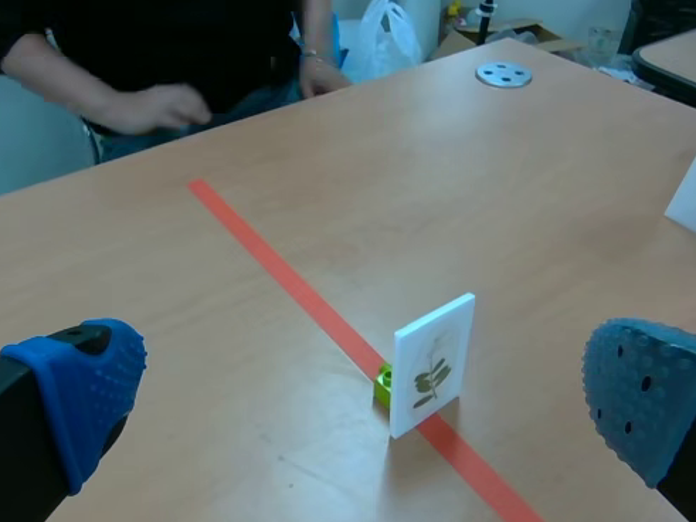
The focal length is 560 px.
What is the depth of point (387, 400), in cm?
38.4
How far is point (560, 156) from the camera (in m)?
0.625
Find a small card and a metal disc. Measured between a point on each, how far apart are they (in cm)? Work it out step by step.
Small card: pixel (431, 348), depth ≈ 34.0 cm
Metal disc: pixel (506, 75), depth ≈ 78.3 cm
Gap in the image plane ≈ 41.1 cm
Depth gap = 78.3 - 34.0 = 44.3 cm
Straight-line distance = sqrt(gap in the image plane^2 + depth gap^2) = sqrt(41.1^2 + 44.3^2) = 60.4 cm
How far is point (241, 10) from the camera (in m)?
0.844
